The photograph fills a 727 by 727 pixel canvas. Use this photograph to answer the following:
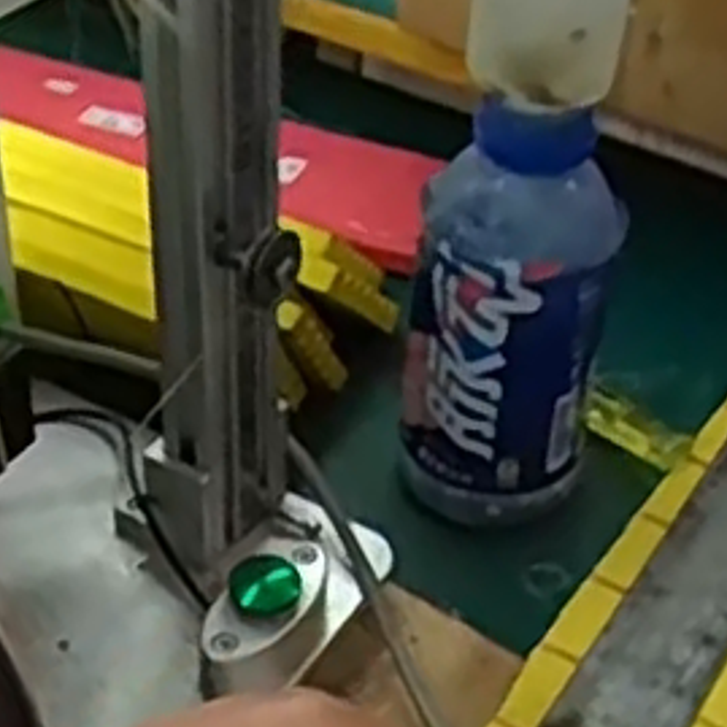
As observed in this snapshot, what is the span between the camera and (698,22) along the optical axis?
1.986 feet

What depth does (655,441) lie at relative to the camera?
59.5cm

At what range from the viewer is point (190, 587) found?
512mm

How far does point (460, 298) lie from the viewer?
51.9 cm

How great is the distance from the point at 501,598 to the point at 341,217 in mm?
242

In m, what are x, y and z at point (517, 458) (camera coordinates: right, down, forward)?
(0.055, 0.034, 0.555)

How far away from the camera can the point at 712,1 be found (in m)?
0.59

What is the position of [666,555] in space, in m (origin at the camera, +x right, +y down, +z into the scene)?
(0.107, 0.068, 0.546)

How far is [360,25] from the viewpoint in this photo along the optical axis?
0.72 m

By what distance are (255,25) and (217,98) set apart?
23 mm

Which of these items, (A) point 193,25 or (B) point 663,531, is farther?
(B) point 663,531

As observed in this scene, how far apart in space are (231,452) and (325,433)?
0.486 feet

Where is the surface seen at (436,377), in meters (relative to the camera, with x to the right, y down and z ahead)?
(0.026, 0.005, 0.547)

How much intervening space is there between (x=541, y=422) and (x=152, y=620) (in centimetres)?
15.2

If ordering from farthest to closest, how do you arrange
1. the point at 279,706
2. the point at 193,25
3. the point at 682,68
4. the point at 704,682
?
the point at 682,68 → the point at 704,682 → the point at 193,25 → the point at 279,706

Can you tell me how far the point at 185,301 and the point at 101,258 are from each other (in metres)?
0.11

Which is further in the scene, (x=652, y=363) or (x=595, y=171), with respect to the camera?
(x=652, y=363)

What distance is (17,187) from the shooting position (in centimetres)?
62.6

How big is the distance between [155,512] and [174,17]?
0.18 meters

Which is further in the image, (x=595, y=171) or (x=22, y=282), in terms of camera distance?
(x=22, y=282)

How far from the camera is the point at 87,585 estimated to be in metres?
0.53

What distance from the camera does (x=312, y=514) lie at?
54.4 cm

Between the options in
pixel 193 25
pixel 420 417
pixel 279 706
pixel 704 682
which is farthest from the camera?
pixel 420 417
